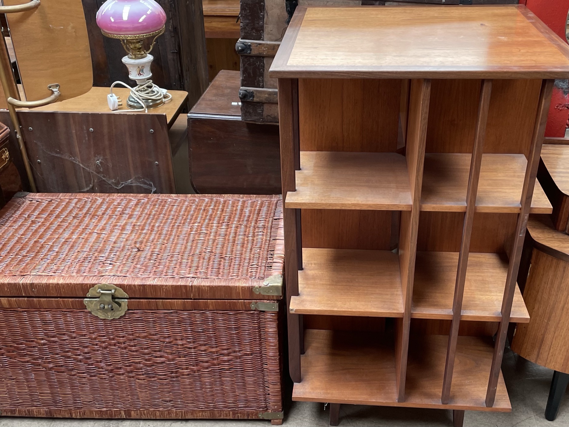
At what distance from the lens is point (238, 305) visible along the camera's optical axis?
1.63m

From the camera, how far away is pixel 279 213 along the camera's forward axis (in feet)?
6.41

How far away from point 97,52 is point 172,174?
113 cm

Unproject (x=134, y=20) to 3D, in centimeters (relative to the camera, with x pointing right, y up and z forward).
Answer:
(-56, 72, 207)

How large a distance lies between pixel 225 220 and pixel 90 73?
2.84 ft

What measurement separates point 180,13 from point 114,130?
3.39 feet

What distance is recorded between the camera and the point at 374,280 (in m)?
1.61

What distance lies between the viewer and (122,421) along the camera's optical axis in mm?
1868

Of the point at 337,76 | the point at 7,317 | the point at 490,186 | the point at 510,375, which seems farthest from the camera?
the point at 510,375

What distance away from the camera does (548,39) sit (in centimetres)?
134

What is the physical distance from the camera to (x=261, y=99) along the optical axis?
192cm

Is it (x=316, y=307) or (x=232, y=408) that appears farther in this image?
(x=232, y=408)

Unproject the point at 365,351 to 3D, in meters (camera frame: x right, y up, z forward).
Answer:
(0.26, -0.44, 1.82)

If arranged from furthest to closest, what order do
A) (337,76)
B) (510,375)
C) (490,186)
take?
(510,375), (490,186), (337,76)

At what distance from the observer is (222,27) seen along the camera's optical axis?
12.0ft

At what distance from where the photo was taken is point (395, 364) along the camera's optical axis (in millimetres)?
1758

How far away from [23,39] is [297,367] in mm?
1490

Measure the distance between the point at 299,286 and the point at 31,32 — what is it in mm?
1340

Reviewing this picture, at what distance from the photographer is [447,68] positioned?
1.18 meters

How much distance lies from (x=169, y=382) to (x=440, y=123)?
114 cm

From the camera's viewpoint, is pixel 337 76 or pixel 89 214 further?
pixel 89 214

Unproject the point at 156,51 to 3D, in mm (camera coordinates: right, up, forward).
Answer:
(-672, 847, 2909)

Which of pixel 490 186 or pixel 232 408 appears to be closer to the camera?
pixel 490 186
